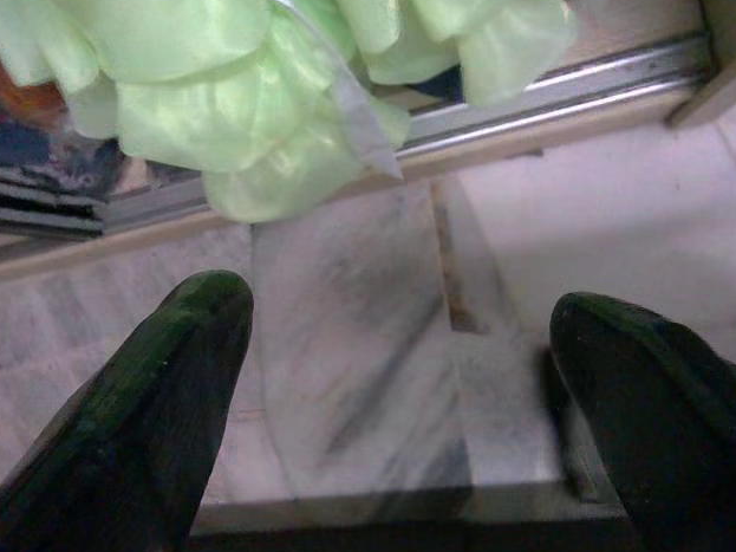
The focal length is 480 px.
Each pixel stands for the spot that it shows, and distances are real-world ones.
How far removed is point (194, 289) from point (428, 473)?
2.207 feet

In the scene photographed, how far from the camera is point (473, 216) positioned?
65.3 cm

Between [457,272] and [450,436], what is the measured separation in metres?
0.231

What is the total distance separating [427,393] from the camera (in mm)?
679

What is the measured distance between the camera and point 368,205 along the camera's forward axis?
0.693 meters

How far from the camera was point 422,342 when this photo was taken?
2.217 feet

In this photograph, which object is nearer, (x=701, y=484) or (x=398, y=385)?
(x=701, y=484)

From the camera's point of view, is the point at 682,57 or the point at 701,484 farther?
the point at 682,57

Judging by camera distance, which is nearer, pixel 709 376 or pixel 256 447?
pixel 709 376

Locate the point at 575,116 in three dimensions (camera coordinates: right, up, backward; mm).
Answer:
(239, 183, -546)

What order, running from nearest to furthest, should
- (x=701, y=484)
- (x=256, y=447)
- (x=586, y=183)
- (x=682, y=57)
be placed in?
(x=701, y=484)
(x=682, y=57)
(x=586, y=183)
(x=256, y=447)

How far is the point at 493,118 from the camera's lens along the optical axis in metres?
0.548

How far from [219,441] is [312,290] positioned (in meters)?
0.634

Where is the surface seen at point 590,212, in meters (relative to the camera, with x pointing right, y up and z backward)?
(0.285, 0.082, -0.612)

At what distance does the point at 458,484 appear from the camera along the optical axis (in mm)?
674

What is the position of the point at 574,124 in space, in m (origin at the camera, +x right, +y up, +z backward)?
(0.243, 0.178, -0.560)

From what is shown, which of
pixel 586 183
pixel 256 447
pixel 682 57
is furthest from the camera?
pixel 256 447

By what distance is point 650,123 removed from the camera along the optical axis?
1.936 ft

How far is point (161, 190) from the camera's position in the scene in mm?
690

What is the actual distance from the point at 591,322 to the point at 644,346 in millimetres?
16

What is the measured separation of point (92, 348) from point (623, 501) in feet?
2.998

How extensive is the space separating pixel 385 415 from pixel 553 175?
0.406 metres

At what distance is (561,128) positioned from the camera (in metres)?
0.561
